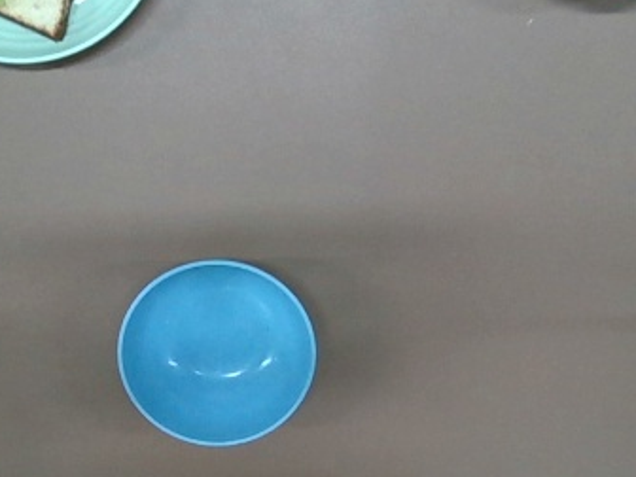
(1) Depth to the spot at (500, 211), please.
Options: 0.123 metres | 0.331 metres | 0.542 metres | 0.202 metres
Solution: 0.542 metres
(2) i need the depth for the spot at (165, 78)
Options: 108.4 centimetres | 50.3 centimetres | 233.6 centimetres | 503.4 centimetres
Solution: 50.3 centimetres
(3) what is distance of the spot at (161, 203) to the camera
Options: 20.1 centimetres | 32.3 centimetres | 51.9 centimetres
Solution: 51.9 centimetres
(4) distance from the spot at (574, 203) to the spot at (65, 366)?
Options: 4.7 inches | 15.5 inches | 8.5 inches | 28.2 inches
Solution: 15.5 inches
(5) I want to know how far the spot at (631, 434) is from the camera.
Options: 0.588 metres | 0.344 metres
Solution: 0.588 metres
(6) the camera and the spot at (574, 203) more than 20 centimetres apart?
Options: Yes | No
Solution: Yes
